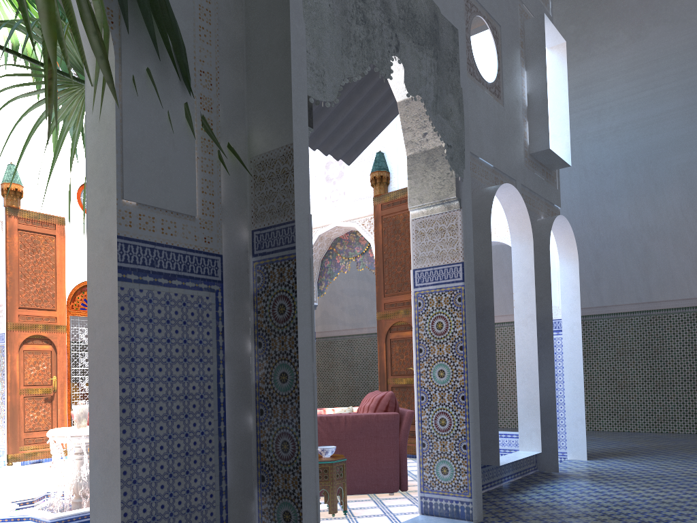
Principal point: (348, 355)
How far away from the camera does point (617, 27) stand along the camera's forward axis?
22.0ft

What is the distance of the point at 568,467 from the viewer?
426 cm

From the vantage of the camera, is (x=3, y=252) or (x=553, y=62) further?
(x=3, y=252)

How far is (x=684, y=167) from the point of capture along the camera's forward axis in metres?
6.28

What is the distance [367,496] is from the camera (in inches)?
152

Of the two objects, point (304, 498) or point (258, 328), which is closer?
point (304, 498)

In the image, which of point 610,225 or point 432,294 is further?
point 610,225

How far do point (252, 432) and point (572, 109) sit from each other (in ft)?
21.5

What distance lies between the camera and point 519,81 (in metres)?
4.19

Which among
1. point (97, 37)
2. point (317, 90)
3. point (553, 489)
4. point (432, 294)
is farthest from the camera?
point (553, 489)

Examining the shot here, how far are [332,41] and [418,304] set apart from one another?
4.18 feet

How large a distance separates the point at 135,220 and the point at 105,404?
0.55m

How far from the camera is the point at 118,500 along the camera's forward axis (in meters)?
1.50

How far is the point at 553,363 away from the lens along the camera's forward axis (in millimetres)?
4084

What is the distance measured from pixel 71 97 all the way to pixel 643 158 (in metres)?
6.18

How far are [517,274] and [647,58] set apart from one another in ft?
14.1

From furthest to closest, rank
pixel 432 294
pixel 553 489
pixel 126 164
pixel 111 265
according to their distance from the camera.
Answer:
pixel 553 489, pixel 432 294, pixel 126 164, pixel 111 265

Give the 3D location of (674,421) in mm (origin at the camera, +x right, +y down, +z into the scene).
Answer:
(3450, 692, 6303)

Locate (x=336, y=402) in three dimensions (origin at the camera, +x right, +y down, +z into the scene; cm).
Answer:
(-18, 72, 912)

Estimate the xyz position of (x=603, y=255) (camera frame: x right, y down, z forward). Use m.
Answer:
(2.89, -1.13, 6.77)

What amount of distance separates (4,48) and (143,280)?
2.56ft

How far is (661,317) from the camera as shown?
21.0 ft

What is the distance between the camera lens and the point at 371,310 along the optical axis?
28.7 ft
